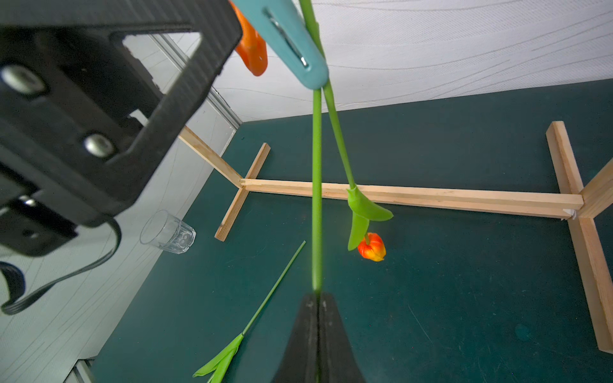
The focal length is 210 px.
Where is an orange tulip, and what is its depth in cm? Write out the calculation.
Pixel: (372, 246)
Endpoints: (366, 258), (381, 238)
Size in the image = sqrt((381 - 366)^2 + (258 - 238)^2) = 25 px
Actual size ≈ 3.6 cm
Distance = focal length * actual size / size in the image = 210 * 3.6 / 25 = 30.2 cm
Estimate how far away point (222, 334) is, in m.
0.385
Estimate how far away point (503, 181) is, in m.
0.332
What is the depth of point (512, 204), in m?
0.286
